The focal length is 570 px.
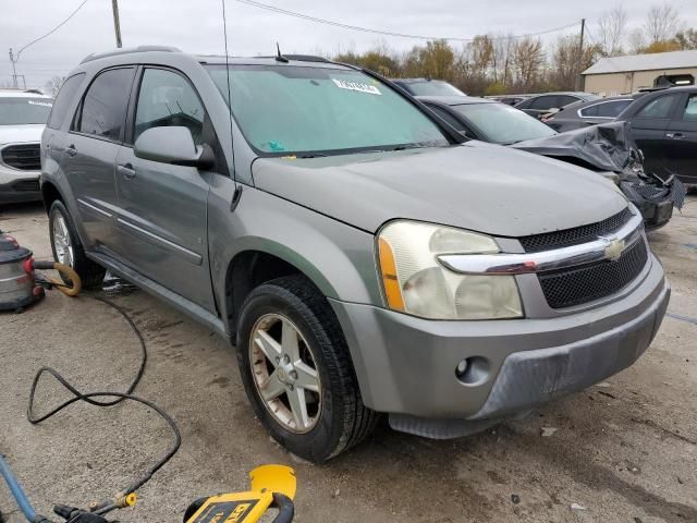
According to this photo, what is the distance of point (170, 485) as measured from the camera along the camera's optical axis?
7.73ft

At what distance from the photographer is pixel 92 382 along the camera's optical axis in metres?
3.20

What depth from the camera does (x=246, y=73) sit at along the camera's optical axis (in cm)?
301

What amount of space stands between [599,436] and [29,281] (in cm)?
408

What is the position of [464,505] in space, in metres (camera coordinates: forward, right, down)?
(2.21, 0.45, 0.95)

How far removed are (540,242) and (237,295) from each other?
143cm

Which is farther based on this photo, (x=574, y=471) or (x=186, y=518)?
(x=574, y=471)

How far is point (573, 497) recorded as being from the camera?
87.8 inches

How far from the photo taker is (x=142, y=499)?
7.48ft

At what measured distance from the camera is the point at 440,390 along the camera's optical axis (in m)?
1.90

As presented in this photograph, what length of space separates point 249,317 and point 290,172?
66 centimetres

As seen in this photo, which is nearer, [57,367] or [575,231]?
[575,231]

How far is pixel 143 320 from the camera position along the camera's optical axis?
4.11 metres

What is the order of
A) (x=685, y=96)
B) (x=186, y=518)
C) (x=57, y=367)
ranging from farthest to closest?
(x=685, y=96) → (x=57, y=367) → (x=186, y=518)

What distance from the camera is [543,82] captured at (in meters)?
59.0

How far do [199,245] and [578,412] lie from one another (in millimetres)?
2056

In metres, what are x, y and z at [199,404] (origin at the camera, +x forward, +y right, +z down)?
(2.96, -0.78, 0.75)

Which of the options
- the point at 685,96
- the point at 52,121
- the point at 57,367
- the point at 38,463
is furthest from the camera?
the point at 685,96

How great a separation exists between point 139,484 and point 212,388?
89cm

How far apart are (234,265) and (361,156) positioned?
2.58 ft

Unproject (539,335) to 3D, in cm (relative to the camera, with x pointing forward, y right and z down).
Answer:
(191, 65, 25)

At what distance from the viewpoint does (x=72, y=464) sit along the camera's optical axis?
249cm

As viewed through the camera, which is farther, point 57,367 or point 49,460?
point 57,367
